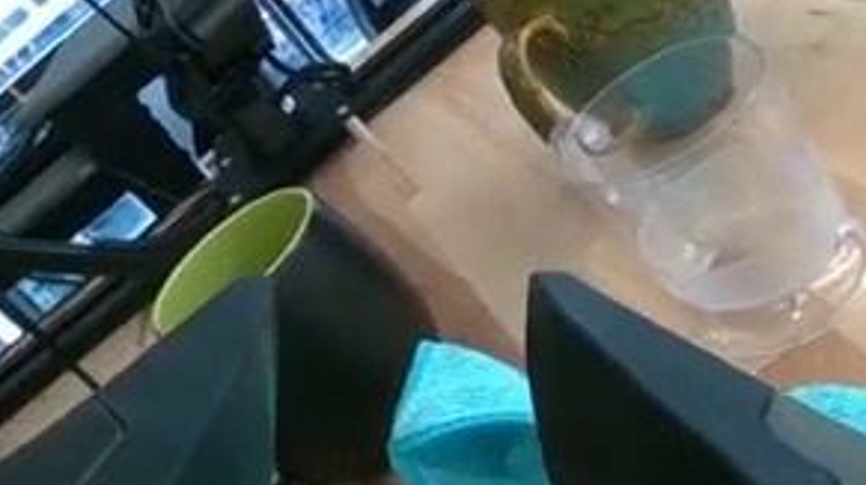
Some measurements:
Prompt: Which side of the handle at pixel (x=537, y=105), left or right from the camera's view, can a gripper come in from sideways with no risk of bumping the green-lined dark mug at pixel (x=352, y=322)?
Response: right

Prompt: If you crop this photo a little at a time from the bottom edge, which of the handle or the cup gets cut off first?
Response: the cup

Prompt: If a visual-servo error is the handle's pixel position minus the green-lined dark mug's, does the x part of that error point left or right?
Response: right

Prompt: Moving sideways, through which edge could the cup leave the frame after the shorter trip: left or right?
Response: right

